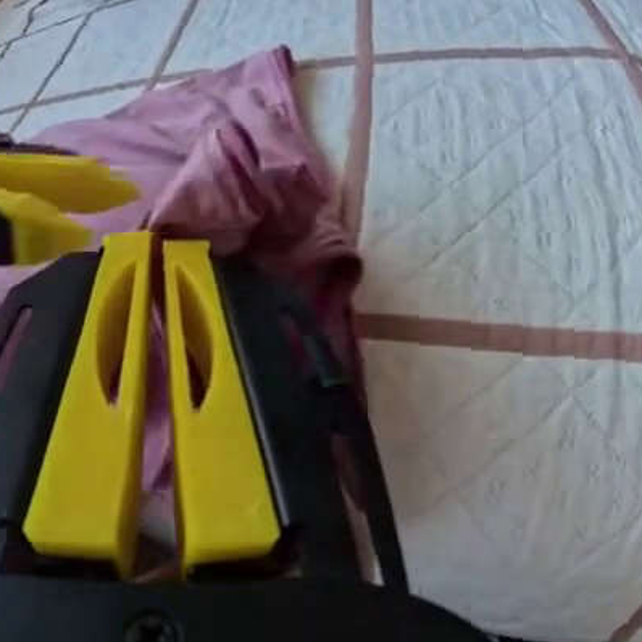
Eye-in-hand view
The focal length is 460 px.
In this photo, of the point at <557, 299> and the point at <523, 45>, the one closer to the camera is the point at <557, 299>.
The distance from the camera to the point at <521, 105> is 24.9 centimetres.
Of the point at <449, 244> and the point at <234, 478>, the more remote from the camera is the point at <449, 244>.
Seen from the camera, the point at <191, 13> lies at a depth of 40.0 centimetres.
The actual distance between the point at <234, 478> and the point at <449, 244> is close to 18.3 centimetres.
